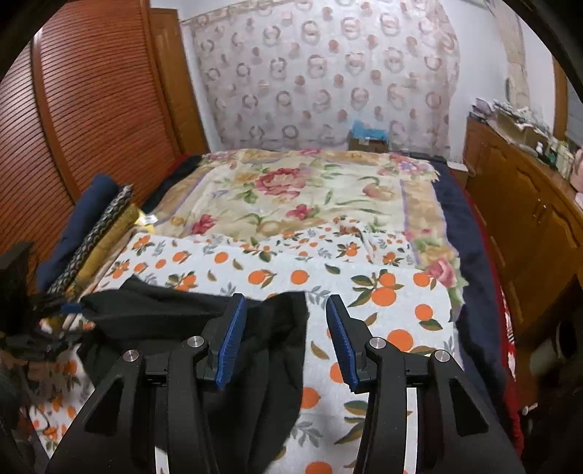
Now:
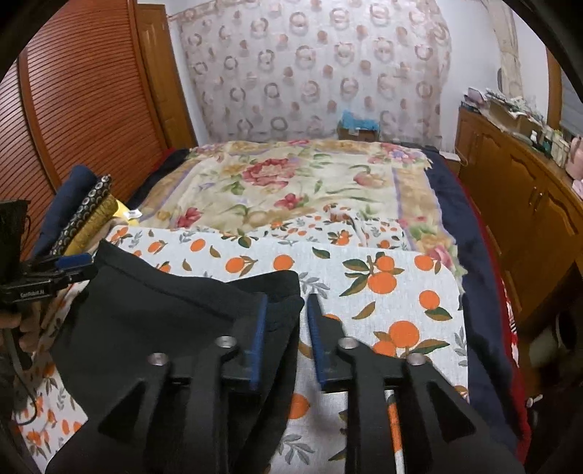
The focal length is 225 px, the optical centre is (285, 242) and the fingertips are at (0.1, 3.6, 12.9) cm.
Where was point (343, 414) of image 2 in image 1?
[349, 405]
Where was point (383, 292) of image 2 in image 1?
[384, 305]
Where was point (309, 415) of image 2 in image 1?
[319, 405]
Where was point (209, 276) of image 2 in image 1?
[233, 286]
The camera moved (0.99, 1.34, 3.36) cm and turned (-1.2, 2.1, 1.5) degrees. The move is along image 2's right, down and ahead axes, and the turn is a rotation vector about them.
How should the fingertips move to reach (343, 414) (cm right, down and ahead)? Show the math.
In image 1: (349, 405)
Lens distortion: large, but it has little effect on this depth
Without the rotation = (349, 405) rotated by (1.2, -2.1, -1.5) degrees = (343, 395)
Disparity in y = 395 - 414 = -19 px
Pixels from centre = 395 - 242 = 153 px
Depth = (focal length * move down - pixels from centre * move ahead) / disparity = (225 * 1.34 - 153 * 3.36) / (-19) = (301.5 - 514.08) / (-19) = -212.58 / (-19) = 11.2 cm
Right of the camera: about 3.8 cm
Down from the camera: about 11.3 cm
Offset = (right, down, depth) - fingertips = (3.8, 11.3, 11.2) - (0.1, 3.6, 12.9) = (3.7, 7.7, -1.7) cm
Between the fingers? no
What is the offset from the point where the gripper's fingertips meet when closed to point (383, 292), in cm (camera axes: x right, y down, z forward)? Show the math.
In image 1: (384, 305)
Lens distortion: too large to triangulate
Depth: about 18.0 cm
Right of the camera: about 8.5 cm
Down from the camera: about 4.4 cm
Offset = (right, down, depth) - fingertips = (8.5, 4.4, 18.0) - (0.1, 3.6, 12.9) = (8.4, 0.8, 5.1) cm
Between the fingers? no
